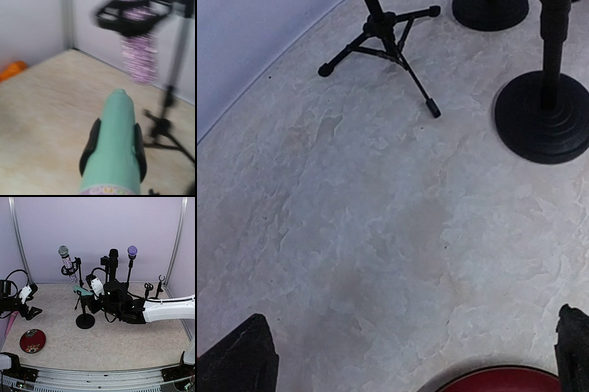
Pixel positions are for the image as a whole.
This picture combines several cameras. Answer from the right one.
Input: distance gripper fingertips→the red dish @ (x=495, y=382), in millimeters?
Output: About 194 millimeters from the red dish @ (x=495, y=382).
